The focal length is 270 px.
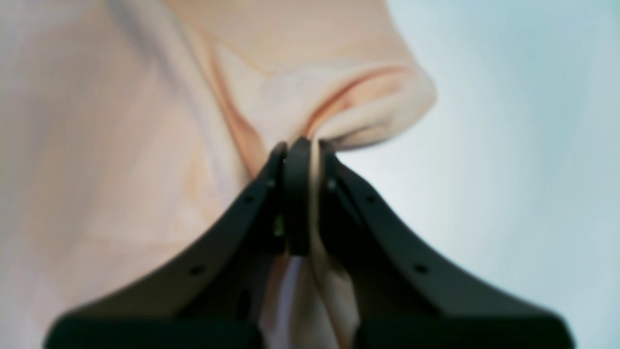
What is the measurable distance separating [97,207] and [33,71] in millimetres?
104

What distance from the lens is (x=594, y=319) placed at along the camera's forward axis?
137 millimetres

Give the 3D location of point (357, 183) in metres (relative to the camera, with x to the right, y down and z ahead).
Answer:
(0.017, 0.003, 0.094)

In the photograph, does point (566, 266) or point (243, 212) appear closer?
point (243, 212)

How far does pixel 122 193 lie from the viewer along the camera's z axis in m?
0.15

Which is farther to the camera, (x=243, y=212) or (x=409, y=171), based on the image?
(x=409, y=171)

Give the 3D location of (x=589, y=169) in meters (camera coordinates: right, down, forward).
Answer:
(0.159, -0.003, 0.150)

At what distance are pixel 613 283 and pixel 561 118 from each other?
0.09 meters

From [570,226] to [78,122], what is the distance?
11.63 inches

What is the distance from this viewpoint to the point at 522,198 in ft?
0.49

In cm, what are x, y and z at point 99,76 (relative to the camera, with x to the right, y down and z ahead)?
(-13.5, -6.3, 16.7)

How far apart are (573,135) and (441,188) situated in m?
0.08

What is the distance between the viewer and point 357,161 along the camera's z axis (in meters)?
0.15

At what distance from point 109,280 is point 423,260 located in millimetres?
164

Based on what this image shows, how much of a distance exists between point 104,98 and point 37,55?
0.202 ft

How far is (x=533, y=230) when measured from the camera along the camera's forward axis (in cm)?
14.6

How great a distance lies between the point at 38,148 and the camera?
0.523 ft

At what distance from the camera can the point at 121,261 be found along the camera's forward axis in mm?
147

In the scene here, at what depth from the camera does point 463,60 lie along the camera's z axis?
16.9 cm

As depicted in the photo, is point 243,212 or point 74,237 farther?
point 74,237

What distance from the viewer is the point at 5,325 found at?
0.14m
